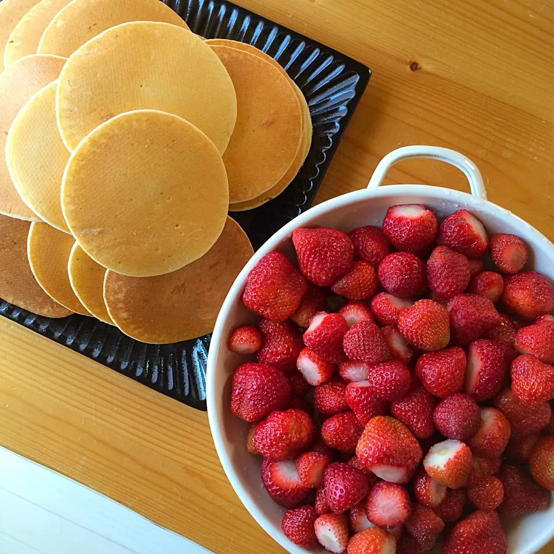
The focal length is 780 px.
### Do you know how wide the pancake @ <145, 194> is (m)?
0.099 meters or so.

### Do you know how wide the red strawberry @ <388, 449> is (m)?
0.035 meters or so.

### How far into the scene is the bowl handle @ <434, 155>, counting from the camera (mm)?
It's 444 millimeters away.

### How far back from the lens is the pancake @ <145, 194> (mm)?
About 474 millimeters from the camera.

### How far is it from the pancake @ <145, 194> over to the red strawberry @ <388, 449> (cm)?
I'd say 20.8 centimeters.

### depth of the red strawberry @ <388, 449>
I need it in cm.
It's roughly 39.5 centimeters from the lens.

